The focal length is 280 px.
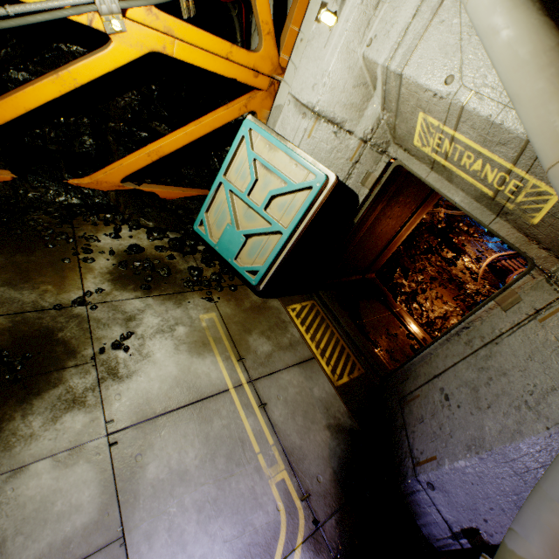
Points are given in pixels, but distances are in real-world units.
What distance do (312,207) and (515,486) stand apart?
3.35 m

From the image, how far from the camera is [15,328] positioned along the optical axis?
2.77 metres

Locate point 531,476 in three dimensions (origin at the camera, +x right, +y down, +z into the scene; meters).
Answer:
(1.95, 1.53, 2.17)

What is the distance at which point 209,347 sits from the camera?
347 cm

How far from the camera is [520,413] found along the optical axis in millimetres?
2271

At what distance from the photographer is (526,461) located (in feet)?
7.17

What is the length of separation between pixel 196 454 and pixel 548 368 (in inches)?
122

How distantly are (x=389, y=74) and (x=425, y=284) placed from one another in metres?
4.91

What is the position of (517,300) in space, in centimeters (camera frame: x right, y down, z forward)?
(224, 19, 263)

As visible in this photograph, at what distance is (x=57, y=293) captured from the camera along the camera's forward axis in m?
3.19

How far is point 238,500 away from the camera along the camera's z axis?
251 centimetres

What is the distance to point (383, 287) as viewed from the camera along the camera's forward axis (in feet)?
19.2

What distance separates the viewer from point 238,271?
4.31 metres

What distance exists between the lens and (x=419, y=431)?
123 inches

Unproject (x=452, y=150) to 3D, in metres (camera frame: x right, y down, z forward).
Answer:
(1.70, -1.27, 2.75)

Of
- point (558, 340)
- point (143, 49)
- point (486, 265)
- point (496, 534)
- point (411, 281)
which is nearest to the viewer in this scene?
point (558, 340)

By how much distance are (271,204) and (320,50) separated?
75.1 inches

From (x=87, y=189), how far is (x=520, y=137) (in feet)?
17.5

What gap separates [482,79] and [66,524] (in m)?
4.67

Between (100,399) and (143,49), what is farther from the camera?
(143,49)

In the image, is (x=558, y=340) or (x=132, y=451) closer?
(x=558, y=340)

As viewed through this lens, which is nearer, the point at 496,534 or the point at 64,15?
the point at 496,534

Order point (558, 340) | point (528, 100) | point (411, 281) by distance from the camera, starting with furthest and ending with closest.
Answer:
1. point (411, 281)
2. point (558, 340)
3. point (528, 100)
